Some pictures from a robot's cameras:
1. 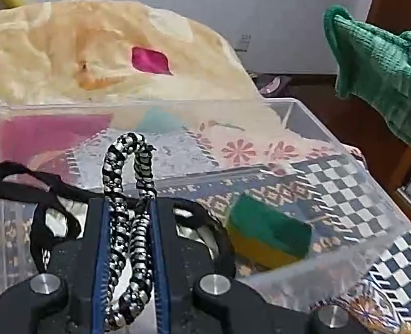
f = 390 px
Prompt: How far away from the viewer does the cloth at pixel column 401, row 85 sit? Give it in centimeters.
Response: 15.3cm.

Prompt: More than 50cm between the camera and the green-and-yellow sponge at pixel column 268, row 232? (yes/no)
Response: No.

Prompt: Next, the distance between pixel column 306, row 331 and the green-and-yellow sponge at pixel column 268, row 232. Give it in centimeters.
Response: 19.1cm.

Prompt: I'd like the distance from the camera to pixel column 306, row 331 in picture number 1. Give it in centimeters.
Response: 7.6cm.

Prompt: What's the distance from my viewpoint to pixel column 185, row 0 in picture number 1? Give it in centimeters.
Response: 163.4cm.

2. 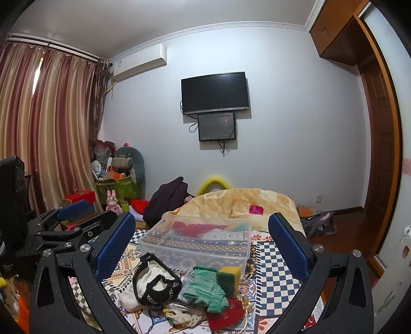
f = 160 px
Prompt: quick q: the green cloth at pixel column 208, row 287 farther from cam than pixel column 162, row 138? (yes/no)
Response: No.

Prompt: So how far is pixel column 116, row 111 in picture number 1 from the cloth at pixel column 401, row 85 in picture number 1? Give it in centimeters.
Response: 19.0cm.

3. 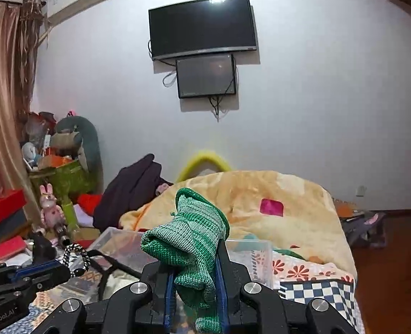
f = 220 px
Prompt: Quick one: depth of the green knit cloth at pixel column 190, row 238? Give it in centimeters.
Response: 9.4cm.

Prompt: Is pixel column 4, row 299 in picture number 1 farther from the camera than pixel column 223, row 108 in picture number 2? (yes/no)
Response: No.

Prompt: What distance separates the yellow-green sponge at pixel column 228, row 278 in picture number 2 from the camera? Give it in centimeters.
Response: 22.7cm.

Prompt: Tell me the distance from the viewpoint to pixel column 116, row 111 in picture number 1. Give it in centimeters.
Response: 26.7cm.

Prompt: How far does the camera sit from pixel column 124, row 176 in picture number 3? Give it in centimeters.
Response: 100.9cm.

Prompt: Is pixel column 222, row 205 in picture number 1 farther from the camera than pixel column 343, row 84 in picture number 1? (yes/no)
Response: Yes.

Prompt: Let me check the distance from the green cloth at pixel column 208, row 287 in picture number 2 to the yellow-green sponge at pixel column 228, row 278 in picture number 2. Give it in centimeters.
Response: 4.0cm.

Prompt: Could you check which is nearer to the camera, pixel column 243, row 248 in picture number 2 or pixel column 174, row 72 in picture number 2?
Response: Pixel column 243, row 248 in picture number 2.

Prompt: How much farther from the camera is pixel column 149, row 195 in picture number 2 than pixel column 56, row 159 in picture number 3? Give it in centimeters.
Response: 64.6cm.

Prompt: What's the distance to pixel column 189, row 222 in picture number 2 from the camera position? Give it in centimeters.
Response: 46.0cm.

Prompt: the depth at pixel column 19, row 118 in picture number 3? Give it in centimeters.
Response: 148.9cm.

